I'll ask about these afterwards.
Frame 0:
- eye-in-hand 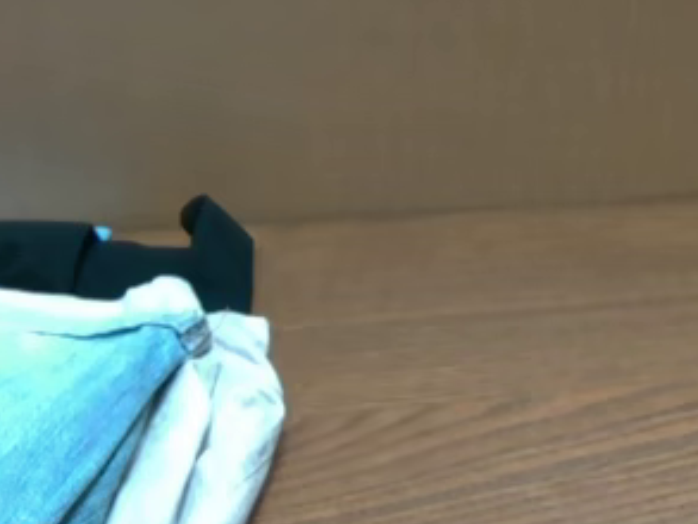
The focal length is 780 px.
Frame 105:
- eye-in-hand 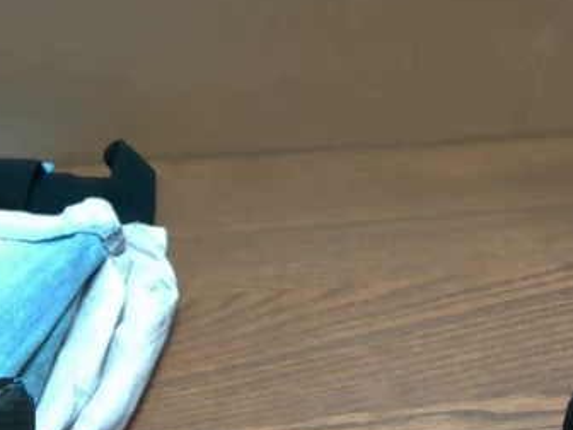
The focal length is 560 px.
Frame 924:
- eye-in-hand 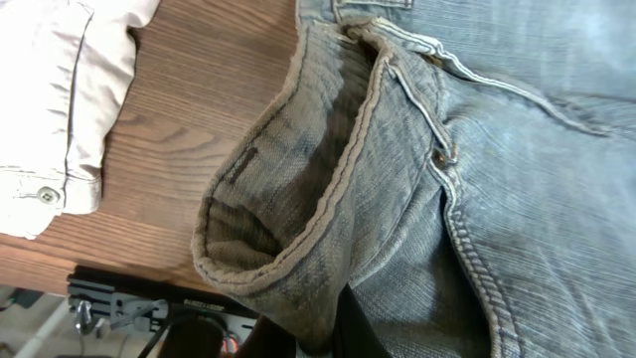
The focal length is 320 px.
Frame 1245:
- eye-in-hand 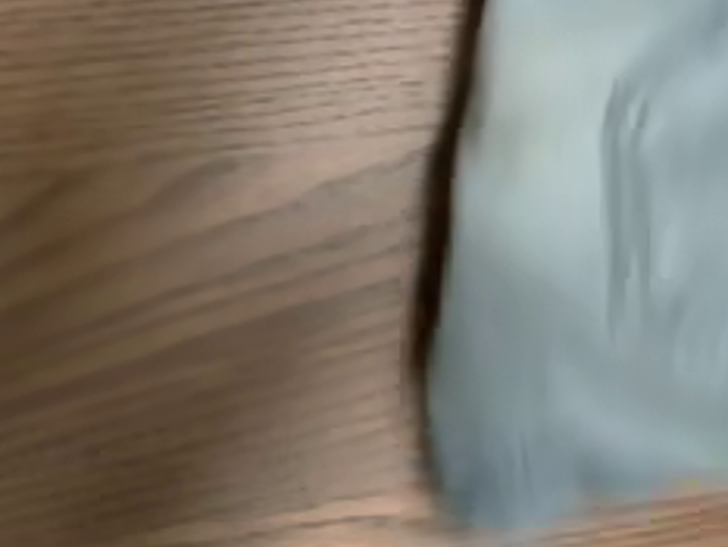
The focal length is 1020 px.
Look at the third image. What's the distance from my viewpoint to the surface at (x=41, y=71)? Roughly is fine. 0.23 metres
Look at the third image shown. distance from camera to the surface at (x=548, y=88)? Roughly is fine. 0.25 metres
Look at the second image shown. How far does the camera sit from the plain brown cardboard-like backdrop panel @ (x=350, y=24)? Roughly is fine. 0.56 metres
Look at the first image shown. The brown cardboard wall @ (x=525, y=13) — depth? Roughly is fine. 0.55 metres
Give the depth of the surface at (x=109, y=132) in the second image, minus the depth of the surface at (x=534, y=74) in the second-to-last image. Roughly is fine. 0.35 metres
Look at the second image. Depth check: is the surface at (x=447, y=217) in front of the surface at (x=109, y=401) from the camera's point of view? nope
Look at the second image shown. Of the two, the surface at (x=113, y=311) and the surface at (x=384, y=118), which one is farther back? the surface at (x=384, y=118)
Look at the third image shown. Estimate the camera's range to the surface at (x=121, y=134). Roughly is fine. 0.29 metres
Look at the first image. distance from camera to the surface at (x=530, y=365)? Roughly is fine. 0.43 metres
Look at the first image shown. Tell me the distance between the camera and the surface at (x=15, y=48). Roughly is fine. 0.57 metres
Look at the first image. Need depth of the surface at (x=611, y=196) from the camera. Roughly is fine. 0.62 metres
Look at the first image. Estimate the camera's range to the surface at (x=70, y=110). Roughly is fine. 0.59 metres
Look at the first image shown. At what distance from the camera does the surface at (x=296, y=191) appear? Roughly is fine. 0.62 metres
